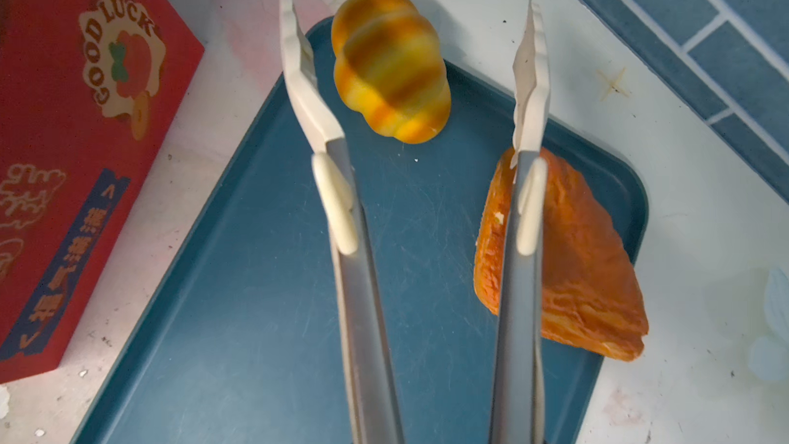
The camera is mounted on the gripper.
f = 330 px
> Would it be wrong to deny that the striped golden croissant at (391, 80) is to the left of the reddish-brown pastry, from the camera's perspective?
yes
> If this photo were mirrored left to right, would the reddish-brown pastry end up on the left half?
yes
